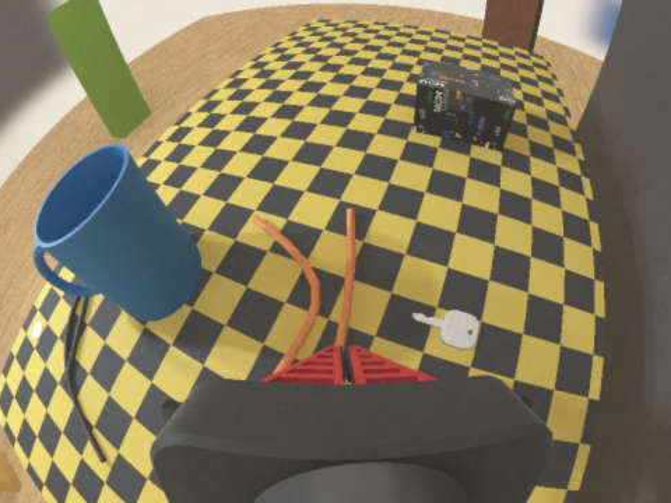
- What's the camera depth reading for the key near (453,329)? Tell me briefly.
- Around 19.3 cm.
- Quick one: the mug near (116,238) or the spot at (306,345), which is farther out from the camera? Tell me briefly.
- The spot at (306,345), I'd say.
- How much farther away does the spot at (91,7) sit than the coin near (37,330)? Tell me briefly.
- Around 93.4 cm deeper.
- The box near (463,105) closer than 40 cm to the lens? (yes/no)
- yes
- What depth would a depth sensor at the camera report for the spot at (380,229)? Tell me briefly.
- That's 24.5 cm.
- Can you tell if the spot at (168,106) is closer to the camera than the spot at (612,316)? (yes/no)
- no
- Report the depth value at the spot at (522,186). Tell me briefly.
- I'd say 25.9 cm.
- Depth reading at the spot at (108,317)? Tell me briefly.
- 22.2 cm, roughly.
